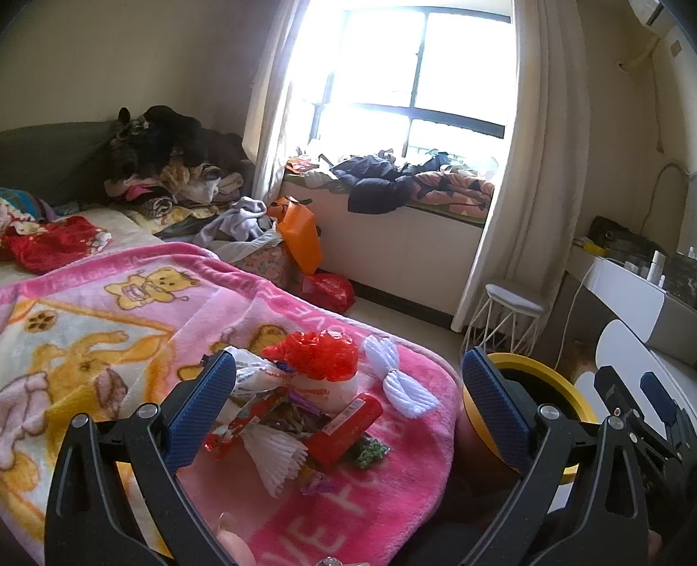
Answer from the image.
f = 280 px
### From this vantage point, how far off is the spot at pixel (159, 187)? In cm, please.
130.8

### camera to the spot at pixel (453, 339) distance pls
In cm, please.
152.5

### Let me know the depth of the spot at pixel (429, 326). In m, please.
1.624

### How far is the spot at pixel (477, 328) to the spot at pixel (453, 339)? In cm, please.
19.7

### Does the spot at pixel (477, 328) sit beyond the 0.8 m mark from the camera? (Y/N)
Y

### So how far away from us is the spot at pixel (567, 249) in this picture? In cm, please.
110.5

